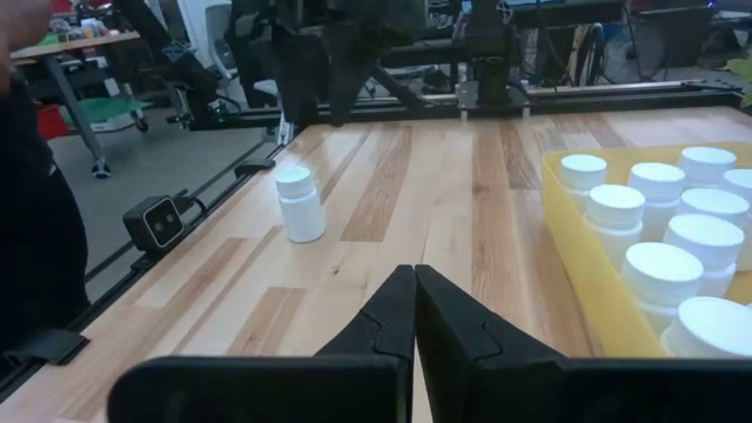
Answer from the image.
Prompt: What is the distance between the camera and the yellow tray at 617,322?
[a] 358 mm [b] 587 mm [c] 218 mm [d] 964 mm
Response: c

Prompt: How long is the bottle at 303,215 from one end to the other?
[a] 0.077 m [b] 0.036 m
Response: a

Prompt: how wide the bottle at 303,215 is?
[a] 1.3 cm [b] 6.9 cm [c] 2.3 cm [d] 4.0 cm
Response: d

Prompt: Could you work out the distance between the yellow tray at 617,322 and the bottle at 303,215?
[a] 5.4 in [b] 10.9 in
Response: b

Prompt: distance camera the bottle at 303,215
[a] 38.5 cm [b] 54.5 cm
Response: a

